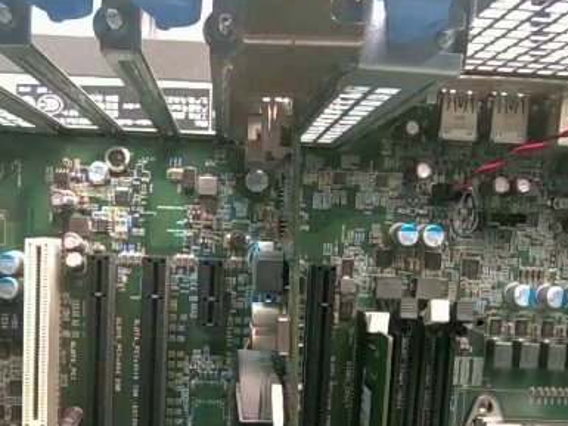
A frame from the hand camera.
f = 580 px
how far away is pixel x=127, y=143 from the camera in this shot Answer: about 21.4 cm
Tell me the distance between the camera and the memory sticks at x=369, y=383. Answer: about 20.5 cm
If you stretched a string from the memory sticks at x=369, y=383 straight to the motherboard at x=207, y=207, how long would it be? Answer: about 8.7 cm
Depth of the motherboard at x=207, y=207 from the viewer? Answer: about 21.7 cm
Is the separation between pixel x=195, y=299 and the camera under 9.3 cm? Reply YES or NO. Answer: NO
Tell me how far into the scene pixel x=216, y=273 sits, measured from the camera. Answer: about 21.3 cm
